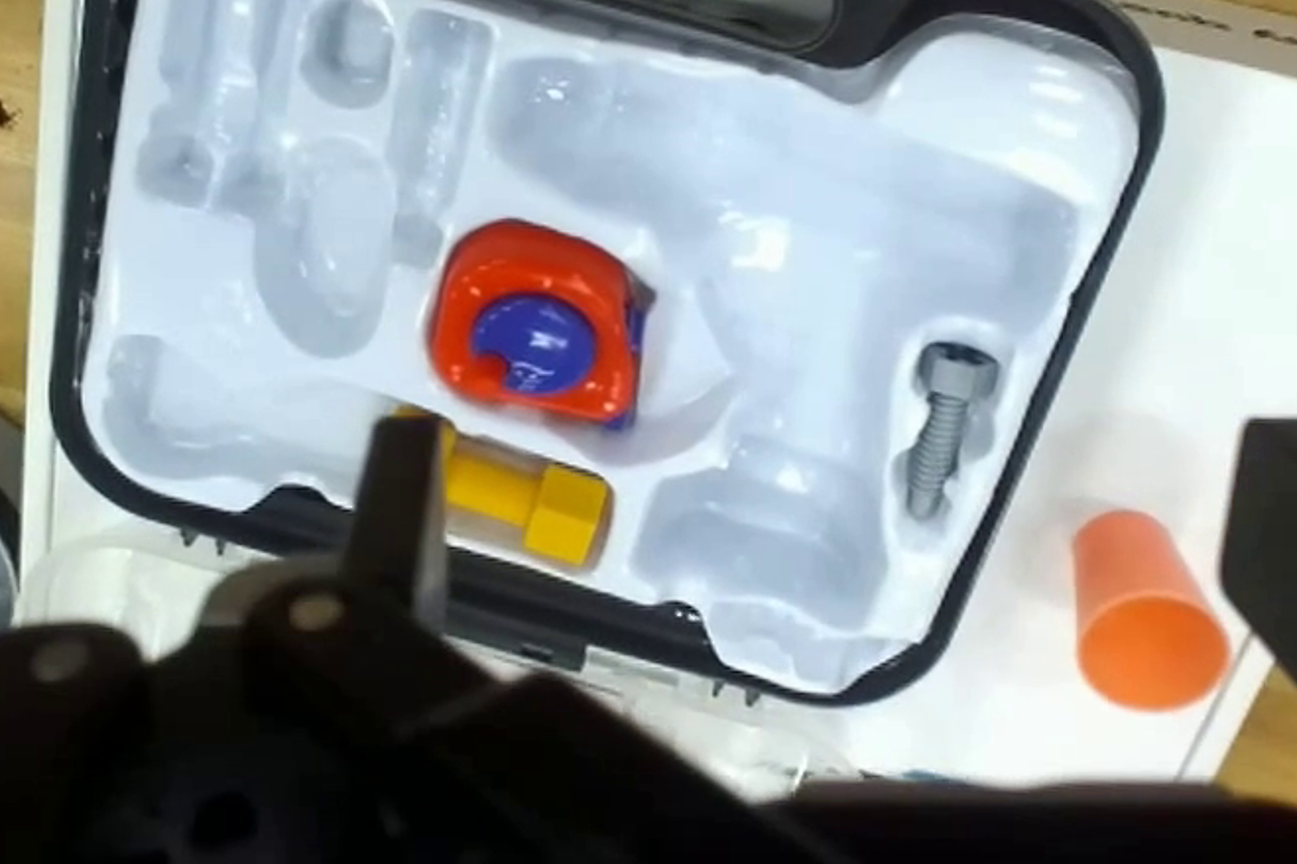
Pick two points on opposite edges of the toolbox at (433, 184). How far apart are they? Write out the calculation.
Actual span ≈ 28.6 cm
Edge pixels: (73, 93), (1070, 347)
Span in pixels = √((1070 - 73)² + (347 - 93)²) = 1029 px
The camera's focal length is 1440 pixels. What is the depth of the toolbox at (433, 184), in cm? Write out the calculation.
Distance = focal length · actual span / span in pixels = 1440 · 28.6 / 1029 = 40.0 cm
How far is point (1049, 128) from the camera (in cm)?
35.5
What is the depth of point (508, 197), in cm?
39.7
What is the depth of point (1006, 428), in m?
0.390
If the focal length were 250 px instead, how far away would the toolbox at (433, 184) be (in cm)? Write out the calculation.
Distance = focal length · actual span / span in pixels = 250 · 28.6 / 1029 = 6.9 cm
